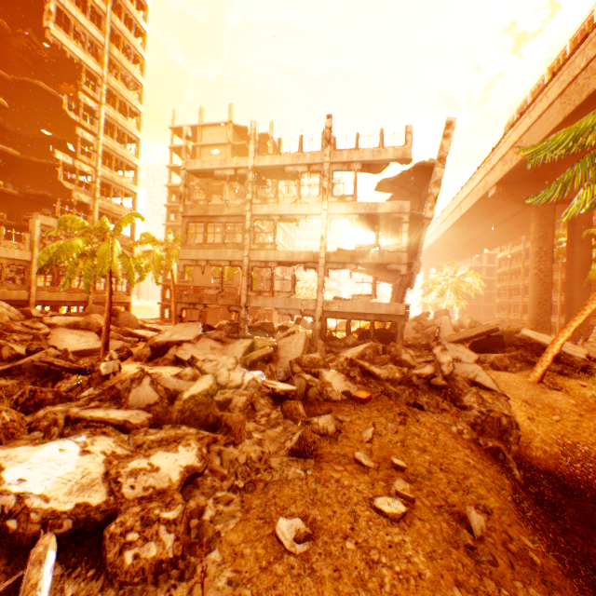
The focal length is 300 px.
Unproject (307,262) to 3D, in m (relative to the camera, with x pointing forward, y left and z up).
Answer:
(18.80, -0.62, 2.26)

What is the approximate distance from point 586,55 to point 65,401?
1085 inches

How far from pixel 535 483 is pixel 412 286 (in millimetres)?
11068

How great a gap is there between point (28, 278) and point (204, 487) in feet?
86.1

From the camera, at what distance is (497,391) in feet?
38.9

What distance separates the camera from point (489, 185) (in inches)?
1130

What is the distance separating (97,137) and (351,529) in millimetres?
35874

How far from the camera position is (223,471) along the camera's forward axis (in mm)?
5629

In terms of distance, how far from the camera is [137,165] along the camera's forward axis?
32688 mm

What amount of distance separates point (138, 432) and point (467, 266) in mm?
82164

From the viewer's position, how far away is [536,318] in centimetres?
2697

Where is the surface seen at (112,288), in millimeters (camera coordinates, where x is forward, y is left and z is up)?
(16703, 10413, 548)

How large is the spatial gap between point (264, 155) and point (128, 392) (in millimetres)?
17216

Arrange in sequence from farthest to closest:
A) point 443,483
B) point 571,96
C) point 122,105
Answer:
point 122,105 > point 571,96 > point 443,483

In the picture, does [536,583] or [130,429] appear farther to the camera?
[130,429]

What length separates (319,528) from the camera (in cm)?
444

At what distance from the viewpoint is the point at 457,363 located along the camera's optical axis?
521 inches

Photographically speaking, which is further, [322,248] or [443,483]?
[322,248]

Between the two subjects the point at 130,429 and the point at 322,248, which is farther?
the point at 322,248

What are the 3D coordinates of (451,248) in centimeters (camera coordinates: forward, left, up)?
(5672, -2916, 948)

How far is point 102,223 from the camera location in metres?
15.9

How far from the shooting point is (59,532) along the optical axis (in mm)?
3801

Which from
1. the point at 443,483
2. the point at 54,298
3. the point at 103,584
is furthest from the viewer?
the point at 54,298
